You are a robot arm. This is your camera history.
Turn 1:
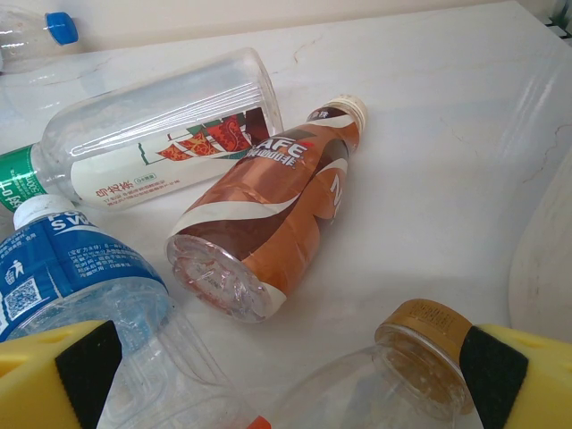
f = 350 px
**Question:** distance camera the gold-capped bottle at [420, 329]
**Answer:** 12 centimeters

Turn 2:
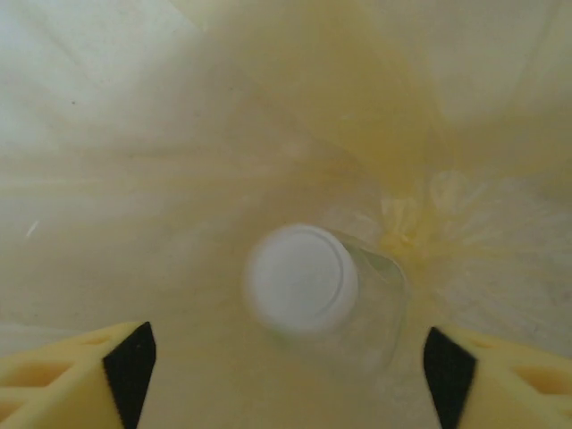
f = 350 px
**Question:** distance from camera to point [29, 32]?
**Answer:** 33 centimeters

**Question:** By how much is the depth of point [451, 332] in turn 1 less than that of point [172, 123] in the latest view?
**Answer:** 26 centimeters

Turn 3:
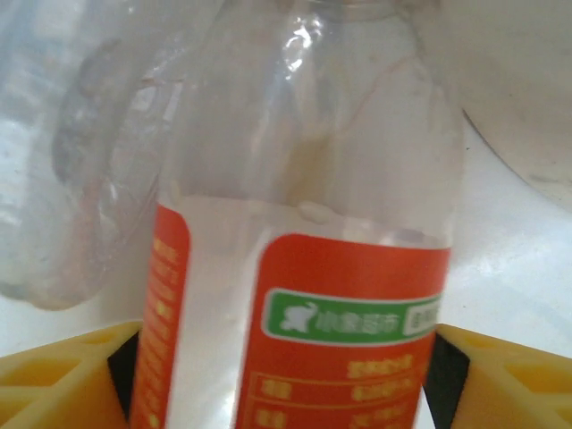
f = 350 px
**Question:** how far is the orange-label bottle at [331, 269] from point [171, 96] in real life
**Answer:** 7 centimeters

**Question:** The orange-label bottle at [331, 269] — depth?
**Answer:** 5 centimeters

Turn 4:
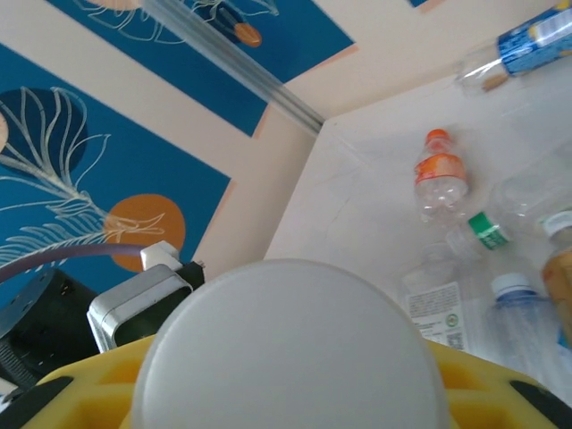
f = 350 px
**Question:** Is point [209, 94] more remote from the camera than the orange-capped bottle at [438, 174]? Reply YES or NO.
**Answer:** YES

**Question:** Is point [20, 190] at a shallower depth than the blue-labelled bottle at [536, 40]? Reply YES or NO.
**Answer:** NO

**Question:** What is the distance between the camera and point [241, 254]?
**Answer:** 81 centimeters

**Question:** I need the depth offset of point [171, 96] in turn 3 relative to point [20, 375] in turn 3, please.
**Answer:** 3 centimeters

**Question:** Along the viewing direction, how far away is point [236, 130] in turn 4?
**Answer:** 80 centimeters

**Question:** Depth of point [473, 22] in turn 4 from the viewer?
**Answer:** 48 centimeters

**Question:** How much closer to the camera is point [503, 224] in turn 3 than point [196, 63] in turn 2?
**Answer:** 27 centimeters

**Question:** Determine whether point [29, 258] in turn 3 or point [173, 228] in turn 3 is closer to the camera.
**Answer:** point [173, 228] in turn 3

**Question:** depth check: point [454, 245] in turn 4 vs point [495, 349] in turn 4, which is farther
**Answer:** point [454, 245] in turn 4

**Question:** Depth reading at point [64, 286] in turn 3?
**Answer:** 10 centimeters

